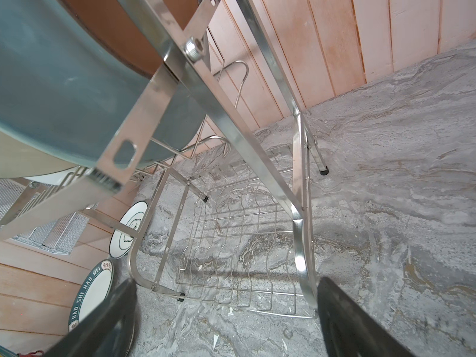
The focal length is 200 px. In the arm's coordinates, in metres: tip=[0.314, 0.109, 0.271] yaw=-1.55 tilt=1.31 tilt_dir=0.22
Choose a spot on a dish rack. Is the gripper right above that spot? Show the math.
Dish rack: pixel (282, 284)
Spot straight below the gripper: (348, 346)
Error right in the image ~ -0.069 m
Error up in the image ~ 0.078 m
Image right, in the arm's axes = (cos(yaw), sin(yaw)) = (cos(-1.55), sin(-1.55)) = (0.021, -1.000)
Image up, in the arm's axes = (-sin(yaw), cos(yaw)) = (1.000, 0.021)
Move = error right * image right + error up * image up = -0.069 * (0.021, -1.000) + 0.078 * (1.000, 0.021) = (0.077, 0.071) m
Target = tip + move = (0.314, 0.109) + (0.077, 0.071) = (0.391, 0.180) m
Length of the move = sqrt(0.077**2 + 0.071**2) = 0.105 m
Lined up (within 0.02 m)? 0.105 >= 0.02, so no
